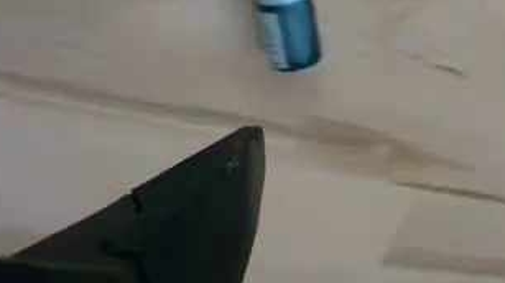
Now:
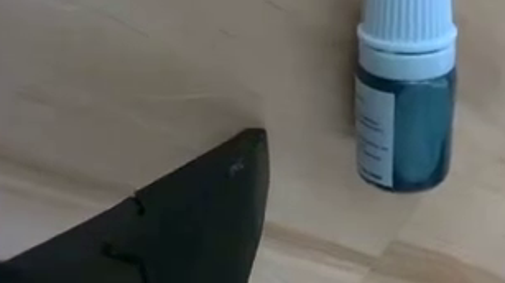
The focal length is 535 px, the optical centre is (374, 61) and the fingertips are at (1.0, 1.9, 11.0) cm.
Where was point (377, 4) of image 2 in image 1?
out of view
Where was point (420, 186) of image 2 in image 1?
[305, 65]
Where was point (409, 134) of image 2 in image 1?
[291, 36]
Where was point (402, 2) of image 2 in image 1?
out of view
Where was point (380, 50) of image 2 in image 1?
out of view
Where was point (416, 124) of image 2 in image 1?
[295, 29]
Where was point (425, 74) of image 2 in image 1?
out of view
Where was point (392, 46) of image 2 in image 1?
out of view
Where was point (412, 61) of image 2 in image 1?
out of view
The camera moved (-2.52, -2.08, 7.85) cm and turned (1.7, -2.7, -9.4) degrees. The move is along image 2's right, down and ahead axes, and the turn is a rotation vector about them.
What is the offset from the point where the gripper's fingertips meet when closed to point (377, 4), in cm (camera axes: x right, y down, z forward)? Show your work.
Same point in image 1: out of view, so can't triangulate
Estimated depth ≈ 9.5 cm
Right of the camera = (x - centre x) · depth / focal length = (377 - 374) · 9.5 / 535 = 0.1 cm
Down from the camera = (y - centre y) · depth / focal length = (4 - 61) · 9.5 / 535 = -1.0 cm
From the fingertips = (right, down, depth) - fingertips = (0.1, -1.0, 9.5) - (1.0, 1.9, 11.0) = (-0.9, -2.9, -1.5) cm
Would closing now pinch that exact spot? no
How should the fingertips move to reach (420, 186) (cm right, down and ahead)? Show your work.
Same point in image 1: (305, 65)
Lens distortion: small
With the camera's turn undone = (305, 65) rotated by (-1.7, 2.7, 9.4) degrees = (329, 72)
Parallax in y = 72 - 186 = -114 px
Pixels from centre = 72 - 61 = 11 px
Depth = (focal length · move down - pixels from centre · move ahead) / parallax = (535 · (-2.08) - 11 · 7.85) / (-114) = (-1112.8 - 86.35) / (-114) = -1199.15 / (-114) = 10.5 cm
Right of the camera = (x - centre x) · depth / focal length = (420 - 374) · 10.5 / 535 = 0.9 cm
Down from the camera = (y - centre y) · depth / focal length = (186 - 61) · 10.5 / 535 = 2.5 cm
From the fingertips = (right, down, depth) - fingertips = (0.9, 2.5, 10.5) - (1.0, 1.9, 11.0) = (-0.1, 0.6, -0.5) cm
Would closing now pinch that exact spot? yes
